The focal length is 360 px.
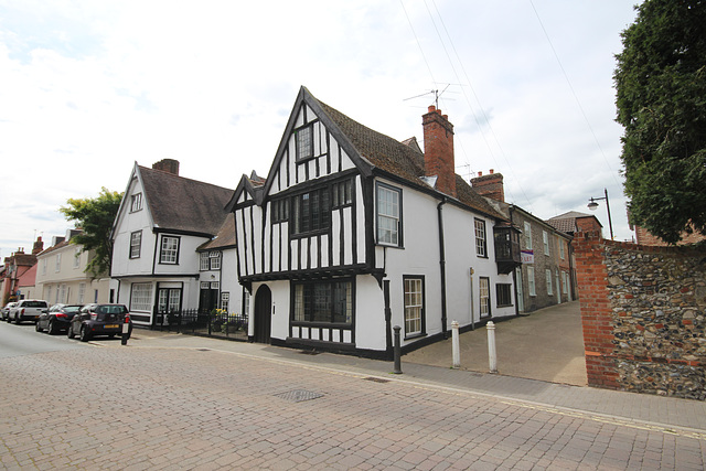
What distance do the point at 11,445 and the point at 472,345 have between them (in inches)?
460

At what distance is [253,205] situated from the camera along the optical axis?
15812 millimetres

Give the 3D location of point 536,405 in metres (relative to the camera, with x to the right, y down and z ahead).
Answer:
(3.44, 3.19, 6.73)

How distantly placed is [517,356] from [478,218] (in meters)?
8.57

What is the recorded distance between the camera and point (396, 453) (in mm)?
4609

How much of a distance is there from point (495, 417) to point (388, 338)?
205 inches

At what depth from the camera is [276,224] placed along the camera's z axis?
14.6 metres

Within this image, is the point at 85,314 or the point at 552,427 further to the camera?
the point at 85,314

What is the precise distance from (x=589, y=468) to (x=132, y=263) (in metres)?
26.3

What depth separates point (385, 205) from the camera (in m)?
12.0

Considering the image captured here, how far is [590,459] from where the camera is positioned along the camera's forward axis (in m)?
4.54

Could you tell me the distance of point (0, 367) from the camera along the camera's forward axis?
10.5 metres

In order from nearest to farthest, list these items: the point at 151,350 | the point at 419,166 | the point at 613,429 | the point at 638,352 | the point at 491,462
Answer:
the point at 491,462, the point at 613,429, the point at 638,352, the point at 151,350, the point at 419,166

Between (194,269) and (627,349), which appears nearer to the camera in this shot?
(627,349)

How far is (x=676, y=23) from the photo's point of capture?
6066 mm

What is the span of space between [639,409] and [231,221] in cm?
2316

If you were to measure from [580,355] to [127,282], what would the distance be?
1058 inches

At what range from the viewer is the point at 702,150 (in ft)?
17.9

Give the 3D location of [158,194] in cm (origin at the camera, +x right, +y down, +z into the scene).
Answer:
(-1332, -279, 2458)

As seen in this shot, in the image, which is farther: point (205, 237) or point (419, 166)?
point (205, 237)

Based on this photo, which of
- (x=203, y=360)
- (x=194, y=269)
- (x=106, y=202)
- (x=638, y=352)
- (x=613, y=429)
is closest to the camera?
(x=613, y=429)

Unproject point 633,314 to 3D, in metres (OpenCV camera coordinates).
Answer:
(5.64, 1.60, 7.22)

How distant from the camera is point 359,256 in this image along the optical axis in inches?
449
